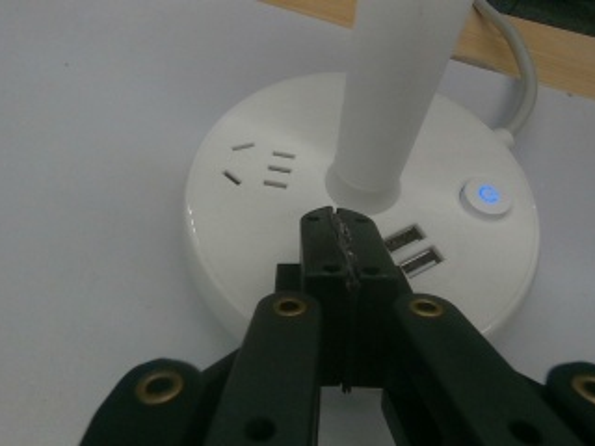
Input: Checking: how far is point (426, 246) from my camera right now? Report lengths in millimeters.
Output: 121 mm.
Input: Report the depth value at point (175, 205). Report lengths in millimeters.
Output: 160 mm.
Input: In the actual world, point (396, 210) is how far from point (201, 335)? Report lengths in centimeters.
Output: 7.5 cm.
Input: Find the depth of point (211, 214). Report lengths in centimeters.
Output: 12.4 cm.
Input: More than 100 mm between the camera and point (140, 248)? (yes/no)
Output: Yes.
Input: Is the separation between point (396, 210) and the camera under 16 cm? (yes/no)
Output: Yes.
